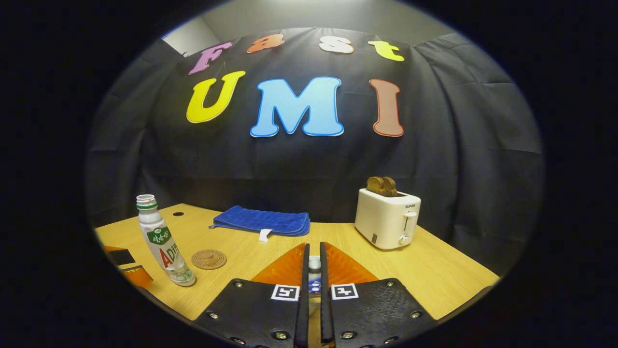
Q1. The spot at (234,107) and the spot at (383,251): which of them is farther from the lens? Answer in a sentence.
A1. The spot at (234,107) is deeper.

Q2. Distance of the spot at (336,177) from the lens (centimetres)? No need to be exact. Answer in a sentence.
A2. That's 60cm.

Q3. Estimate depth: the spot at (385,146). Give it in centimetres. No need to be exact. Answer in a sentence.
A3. It's 58cm away.

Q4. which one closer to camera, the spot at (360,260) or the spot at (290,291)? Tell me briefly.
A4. Should be the spot at (290,291).

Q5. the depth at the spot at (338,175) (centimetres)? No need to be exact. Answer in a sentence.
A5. I'd say 59cm.

